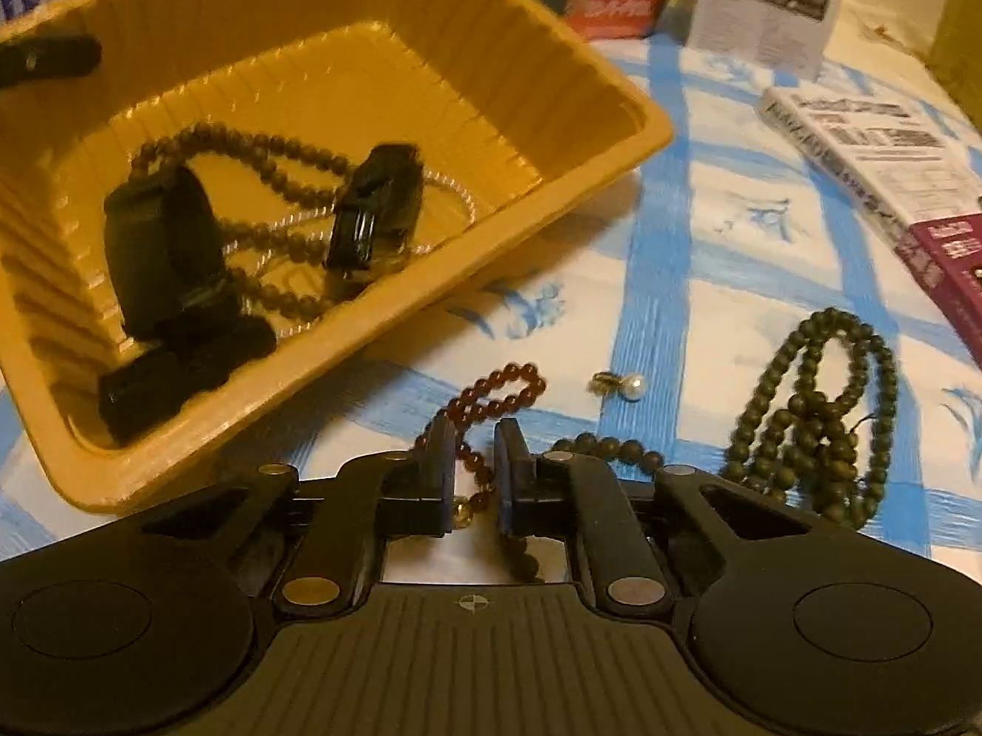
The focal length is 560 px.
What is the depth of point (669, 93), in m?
0.364
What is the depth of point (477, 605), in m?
0.055
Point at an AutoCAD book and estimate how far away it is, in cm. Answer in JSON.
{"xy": [920, 201], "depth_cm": 26.6}
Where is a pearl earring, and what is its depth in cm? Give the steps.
Location: (627, 385)
Endpoints: (589, 384), (645, 388)
Size in pixels = √((645 - 589)² + (388 - 384)²) = 56 px
Physical size ≈ 2.0 cm
Distance from the camera = focal length × physical size / size in pixels = 560 × 2.0 / 56 = 20.0 cm
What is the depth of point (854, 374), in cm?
19.5
